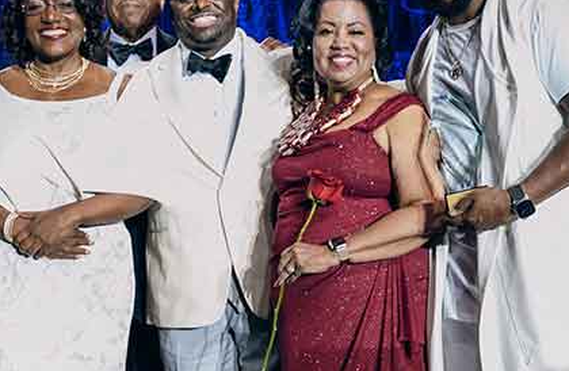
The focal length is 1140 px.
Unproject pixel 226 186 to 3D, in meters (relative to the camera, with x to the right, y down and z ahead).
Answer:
(-0.15, 0.00, 3.01)

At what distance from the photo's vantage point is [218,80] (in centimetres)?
313

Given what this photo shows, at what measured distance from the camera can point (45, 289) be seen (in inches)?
110

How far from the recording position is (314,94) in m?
2.96

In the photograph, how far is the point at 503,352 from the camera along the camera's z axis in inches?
99.8

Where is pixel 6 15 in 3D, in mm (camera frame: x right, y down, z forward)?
(-718, -438, 2983)

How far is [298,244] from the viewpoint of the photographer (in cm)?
260

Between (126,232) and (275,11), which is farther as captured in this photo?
(275,11)

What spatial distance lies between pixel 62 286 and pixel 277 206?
1.94 feet

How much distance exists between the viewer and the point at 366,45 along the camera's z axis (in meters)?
2.81

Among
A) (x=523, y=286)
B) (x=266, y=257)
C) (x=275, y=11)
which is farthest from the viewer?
(x=275, y=11)

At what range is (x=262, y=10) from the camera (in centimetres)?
747

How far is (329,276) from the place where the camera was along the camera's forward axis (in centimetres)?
262

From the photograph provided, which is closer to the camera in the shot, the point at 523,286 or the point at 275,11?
the point at 523,286

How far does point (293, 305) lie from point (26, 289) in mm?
661

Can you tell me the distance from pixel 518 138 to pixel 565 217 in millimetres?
209

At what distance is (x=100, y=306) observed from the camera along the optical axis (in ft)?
9.33

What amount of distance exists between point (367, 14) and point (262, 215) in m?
0.60

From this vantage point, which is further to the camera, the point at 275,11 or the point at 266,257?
the point at 275,11

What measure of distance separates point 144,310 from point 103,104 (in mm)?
703

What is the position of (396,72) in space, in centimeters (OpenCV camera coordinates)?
(78, -78, 792)

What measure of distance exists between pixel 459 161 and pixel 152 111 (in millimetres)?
828

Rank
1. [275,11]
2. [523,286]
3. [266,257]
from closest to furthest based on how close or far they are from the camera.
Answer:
[523,286]
[266,257]
[275,11]
